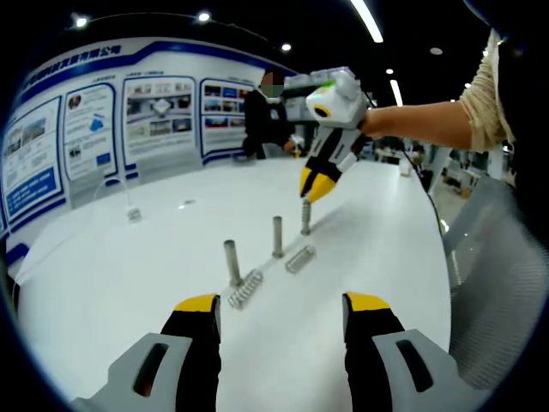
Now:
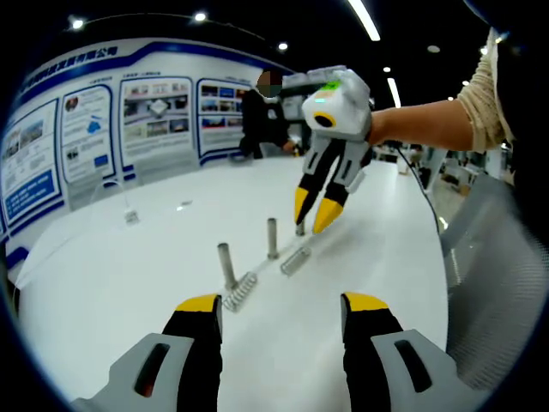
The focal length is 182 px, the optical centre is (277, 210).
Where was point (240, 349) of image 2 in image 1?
[245, 346]
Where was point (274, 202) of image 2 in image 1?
[277, 201]
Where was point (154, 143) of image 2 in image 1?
[157, 142]
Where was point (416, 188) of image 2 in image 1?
[418, 188]
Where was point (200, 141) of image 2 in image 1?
[203, 140]
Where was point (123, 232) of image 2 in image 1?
[124, 230]
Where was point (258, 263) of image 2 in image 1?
[263, 262]
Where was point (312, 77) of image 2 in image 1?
[315, 78]
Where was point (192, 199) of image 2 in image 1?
[195, 198]
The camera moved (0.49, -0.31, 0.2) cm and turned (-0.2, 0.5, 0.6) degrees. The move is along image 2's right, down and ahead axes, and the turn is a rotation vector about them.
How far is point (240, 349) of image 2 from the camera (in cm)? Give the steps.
Same point in image 1: (245, 346)
Lens distortion: too large to triangulate
Depth ≈ 12.3 cm
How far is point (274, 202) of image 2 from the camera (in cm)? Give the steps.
Same point in image 1: (277, 201)
Lens distortion: small
With the camera's turn undone = (277, 201) rotated by (0.2, -0.5, -0.6) degrees = (275, 200)
Parallax in y = 200 - 202 = -2 px, too small to triangulate
Depth ≈ 46.1 cm
